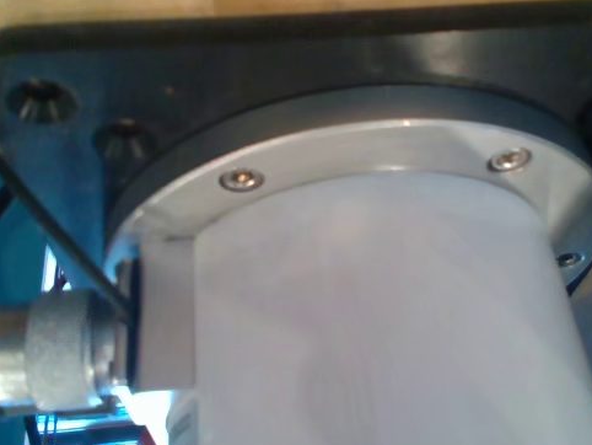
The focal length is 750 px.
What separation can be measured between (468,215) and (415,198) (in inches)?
0.45

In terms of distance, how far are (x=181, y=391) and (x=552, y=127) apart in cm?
9.5

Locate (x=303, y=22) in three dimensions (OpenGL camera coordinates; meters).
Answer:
(0.001, 0.035, -0.130)

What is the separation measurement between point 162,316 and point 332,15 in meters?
0.073

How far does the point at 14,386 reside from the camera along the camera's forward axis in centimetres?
15.8

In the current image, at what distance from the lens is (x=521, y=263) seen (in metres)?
0.154

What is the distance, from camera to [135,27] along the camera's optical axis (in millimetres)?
129

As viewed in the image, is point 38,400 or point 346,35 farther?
point 38,400

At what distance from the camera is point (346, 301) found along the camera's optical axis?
150mm

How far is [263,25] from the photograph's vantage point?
0.425 ft

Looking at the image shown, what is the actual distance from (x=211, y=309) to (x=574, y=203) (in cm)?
8.5

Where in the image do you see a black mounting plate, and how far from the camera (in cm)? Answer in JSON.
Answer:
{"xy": [308, 59], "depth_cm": 13.2}

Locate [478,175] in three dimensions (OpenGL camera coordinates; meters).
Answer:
(0.038, 0.010, -0.155)

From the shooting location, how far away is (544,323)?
0.492 feet

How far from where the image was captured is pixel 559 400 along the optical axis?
0.477 feet

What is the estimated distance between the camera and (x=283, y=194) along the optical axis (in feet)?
0.493
